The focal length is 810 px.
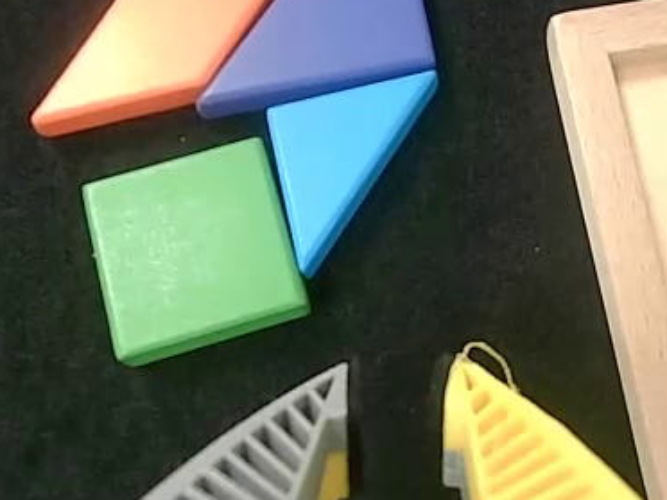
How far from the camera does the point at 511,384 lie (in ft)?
0.49

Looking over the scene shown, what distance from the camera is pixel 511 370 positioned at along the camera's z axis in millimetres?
149

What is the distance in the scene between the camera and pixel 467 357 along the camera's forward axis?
0.490ft

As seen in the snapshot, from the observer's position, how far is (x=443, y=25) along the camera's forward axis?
16.6cm

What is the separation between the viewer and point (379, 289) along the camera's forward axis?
0.15 m

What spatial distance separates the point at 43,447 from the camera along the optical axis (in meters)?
0.15

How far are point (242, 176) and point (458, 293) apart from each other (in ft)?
0.15

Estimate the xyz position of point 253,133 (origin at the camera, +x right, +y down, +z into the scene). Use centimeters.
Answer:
(-1.5, -2.3, 16.2)

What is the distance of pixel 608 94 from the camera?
155 mm

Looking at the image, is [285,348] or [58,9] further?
[58,9]

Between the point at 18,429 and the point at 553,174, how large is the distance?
0.362 ft

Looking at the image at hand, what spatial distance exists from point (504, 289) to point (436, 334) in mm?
16

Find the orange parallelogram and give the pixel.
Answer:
(180, 11)

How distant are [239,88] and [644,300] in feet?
0.28

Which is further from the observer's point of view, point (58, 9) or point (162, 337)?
point (58, 9)

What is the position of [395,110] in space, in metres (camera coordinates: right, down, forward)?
(0.012, -0.026, 0.153)

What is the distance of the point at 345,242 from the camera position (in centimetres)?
15.7
